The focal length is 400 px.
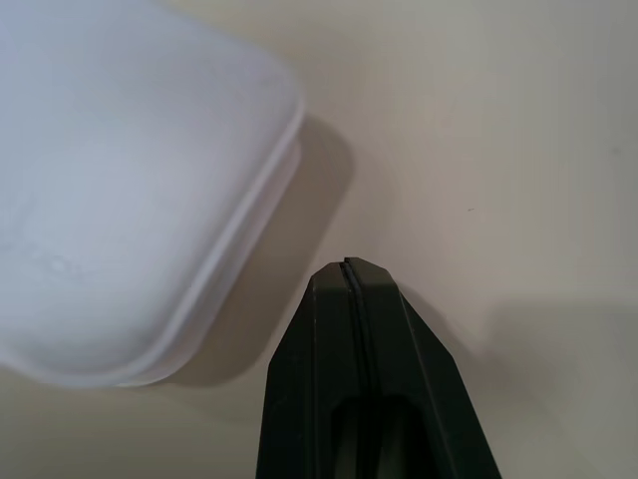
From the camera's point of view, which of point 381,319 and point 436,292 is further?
point 436,292

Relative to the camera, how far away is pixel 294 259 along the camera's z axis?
0.334ft

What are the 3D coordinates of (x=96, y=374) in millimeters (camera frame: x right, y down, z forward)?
(-40, 25, 72)

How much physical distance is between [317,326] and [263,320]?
3.2 cm

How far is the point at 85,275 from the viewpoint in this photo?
0.073 metres

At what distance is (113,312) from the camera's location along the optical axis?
7.2 cm

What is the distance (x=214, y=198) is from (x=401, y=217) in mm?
52

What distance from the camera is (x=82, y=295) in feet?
0.237

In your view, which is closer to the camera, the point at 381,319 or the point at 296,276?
the point at 381,319

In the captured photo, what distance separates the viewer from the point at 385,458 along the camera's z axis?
0.062m

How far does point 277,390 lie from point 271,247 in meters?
0.048

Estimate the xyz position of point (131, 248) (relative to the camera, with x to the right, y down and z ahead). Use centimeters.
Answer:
(-3.5, 0.2, 7.5)

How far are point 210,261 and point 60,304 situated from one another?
28 mm

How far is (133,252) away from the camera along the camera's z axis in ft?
0.245

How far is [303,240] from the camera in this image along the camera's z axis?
104mm

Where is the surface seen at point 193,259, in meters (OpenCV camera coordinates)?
(-0.024, 0.004, 0.077)

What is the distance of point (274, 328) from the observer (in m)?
0.095

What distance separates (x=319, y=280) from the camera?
0.259 feet

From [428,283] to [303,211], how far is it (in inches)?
1.49
